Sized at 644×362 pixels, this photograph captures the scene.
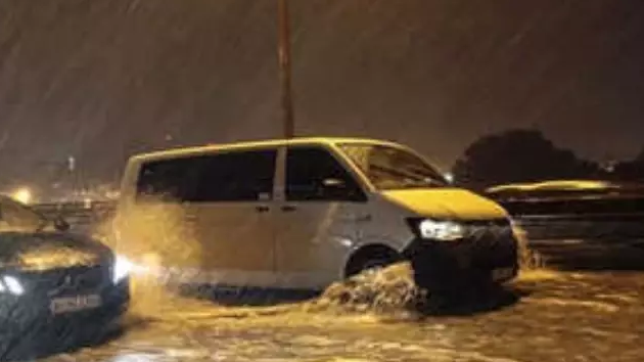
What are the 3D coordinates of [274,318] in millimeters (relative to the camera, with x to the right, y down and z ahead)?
(-497, 1445, 10669)

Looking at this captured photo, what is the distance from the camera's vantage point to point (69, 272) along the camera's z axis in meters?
9.65

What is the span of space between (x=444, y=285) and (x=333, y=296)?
123 cm

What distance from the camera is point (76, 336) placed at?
1004cm

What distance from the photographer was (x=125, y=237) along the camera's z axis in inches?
522

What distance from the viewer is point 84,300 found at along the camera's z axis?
9711mm

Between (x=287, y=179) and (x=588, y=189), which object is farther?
(x=588, y=189)

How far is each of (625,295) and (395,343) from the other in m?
3.87

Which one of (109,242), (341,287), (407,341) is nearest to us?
(407,341)

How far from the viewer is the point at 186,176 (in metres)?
12.7

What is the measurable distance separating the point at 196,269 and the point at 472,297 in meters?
3.38

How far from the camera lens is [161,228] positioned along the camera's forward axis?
1280 cm

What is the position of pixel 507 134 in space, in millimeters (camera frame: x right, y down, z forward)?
(13113, -3297, 71304)

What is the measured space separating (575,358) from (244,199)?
5.14 metres

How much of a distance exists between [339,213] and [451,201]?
1225 mm

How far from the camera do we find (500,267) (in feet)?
36.2

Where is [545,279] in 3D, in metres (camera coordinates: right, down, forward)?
(2.97, 1.31, 13.29)

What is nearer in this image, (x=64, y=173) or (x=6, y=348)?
(x=6, y=348)

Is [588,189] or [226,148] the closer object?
[226,148]

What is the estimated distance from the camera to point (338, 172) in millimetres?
11323

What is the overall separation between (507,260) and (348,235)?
180 centimetres

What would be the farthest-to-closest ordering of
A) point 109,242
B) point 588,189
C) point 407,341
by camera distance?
point 588,189 > point 109,242 > point 407,341

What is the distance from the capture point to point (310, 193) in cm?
1142
